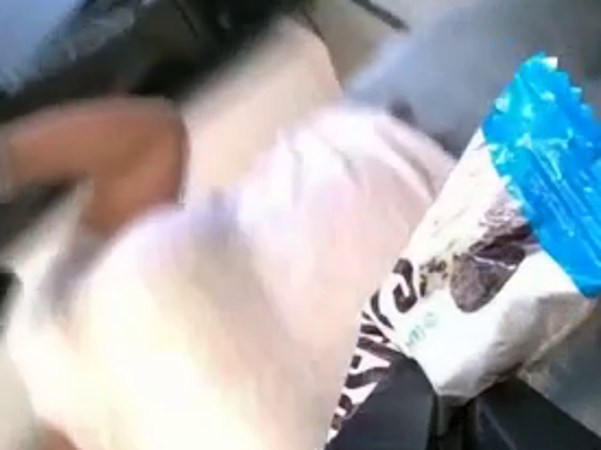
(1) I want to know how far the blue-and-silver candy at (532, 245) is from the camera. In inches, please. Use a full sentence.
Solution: Seen from the camera, the blue-and-silver candy at (532, 245) lies at a depth of 3.3 inches.
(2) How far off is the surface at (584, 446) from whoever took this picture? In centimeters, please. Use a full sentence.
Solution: In camera coordinates, the surface at (584, 446) has a depth of 7.0 centimeters.
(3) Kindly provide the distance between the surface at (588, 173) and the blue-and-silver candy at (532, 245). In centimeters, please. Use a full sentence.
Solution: A straight line from the surface at (588, 173) to the blue-and-silver candy at (532, 245) would be 1.1 centimeters long.
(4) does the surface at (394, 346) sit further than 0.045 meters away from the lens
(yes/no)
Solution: Yes
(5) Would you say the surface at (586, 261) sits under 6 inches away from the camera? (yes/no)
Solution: Yes
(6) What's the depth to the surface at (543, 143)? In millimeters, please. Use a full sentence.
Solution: The distance from the camera to the surface at (543, 143) is 85 millimeters.
